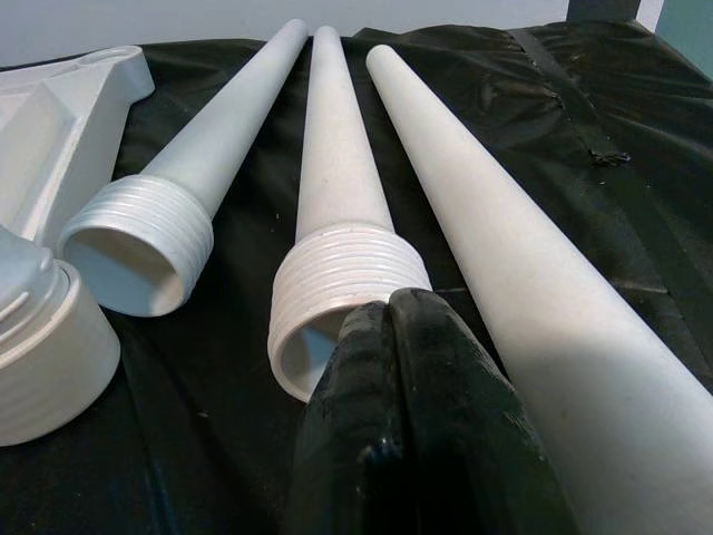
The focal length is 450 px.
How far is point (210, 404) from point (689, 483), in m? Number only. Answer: 0.120
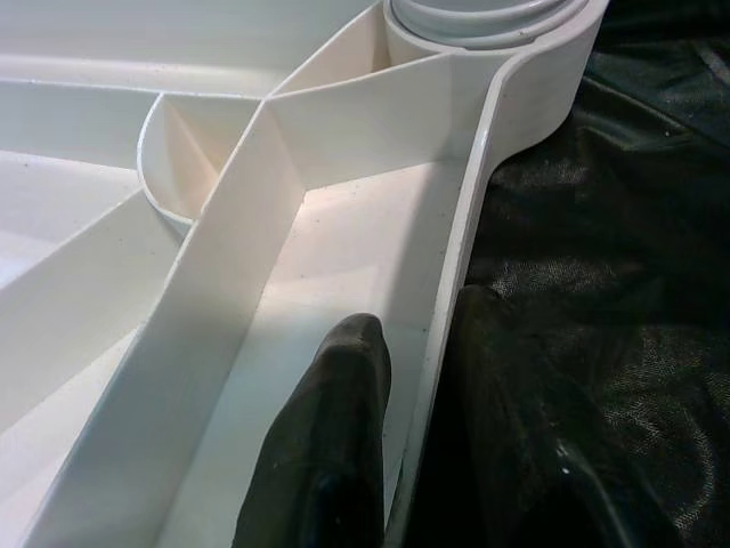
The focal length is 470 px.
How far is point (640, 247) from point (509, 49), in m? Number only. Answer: 0.059
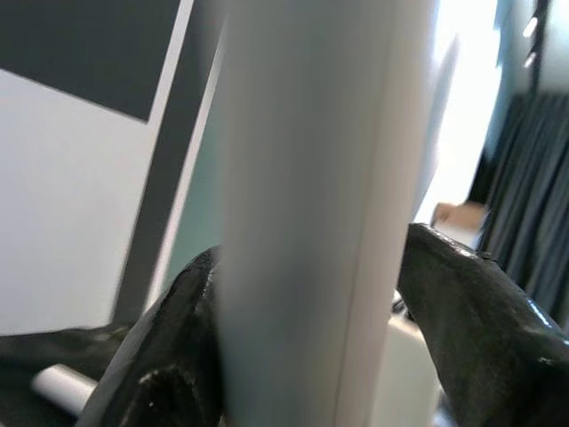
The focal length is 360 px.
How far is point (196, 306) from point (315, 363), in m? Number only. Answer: 0.023
